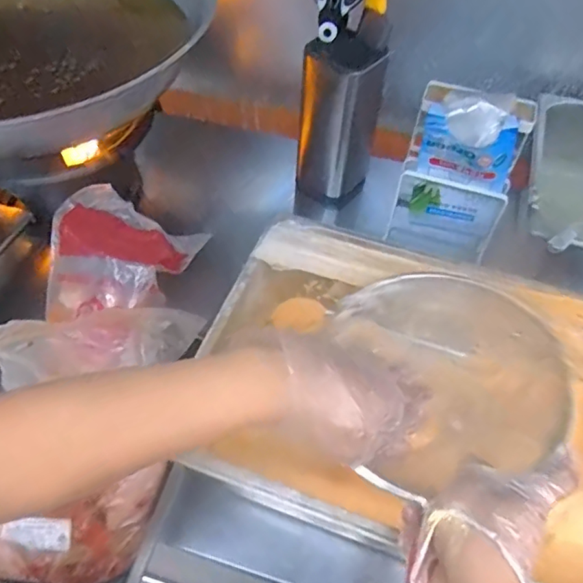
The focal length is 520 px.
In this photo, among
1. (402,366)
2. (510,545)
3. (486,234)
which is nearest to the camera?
(510,545)

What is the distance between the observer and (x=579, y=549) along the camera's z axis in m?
0.52

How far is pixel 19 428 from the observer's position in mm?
317

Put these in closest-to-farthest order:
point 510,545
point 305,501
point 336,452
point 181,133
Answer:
1. point 510,545
2. point 336,452
3. point 305,501
4. point 181,133

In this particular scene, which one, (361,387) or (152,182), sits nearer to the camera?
(361,387)

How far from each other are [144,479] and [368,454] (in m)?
0.24

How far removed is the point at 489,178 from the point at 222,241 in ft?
2.16

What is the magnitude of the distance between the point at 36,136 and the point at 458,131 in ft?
1.61

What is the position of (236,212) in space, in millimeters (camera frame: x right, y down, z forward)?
(-124, -176, 1161)

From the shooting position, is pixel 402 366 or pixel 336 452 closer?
pixel 336 452

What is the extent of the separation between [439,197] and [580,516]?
1.399 feet

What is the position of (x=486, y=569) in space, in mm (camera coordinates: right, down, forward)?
(122, 173, 324)

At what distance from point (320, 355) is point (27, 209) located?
22.17 inches

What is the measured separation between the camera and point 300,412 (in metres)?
0.36

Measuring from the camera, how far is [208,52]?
124.5cm

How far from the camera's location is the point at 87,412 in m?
0.33

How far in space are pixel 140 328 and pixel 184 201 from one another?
61.3 cm

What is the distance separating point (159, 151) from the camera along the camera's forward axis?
3.321ft

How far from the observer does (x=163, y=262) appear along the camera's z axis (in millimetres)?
599

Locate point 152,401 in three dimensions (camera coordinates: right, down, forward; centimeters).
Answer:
(-9.1, 7.2, 34.2)

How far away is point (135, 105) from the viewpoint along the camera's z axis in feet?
2.05

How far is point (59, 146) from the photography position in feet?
2.05

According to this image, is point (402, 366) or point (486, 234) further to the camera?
point (486, 234)
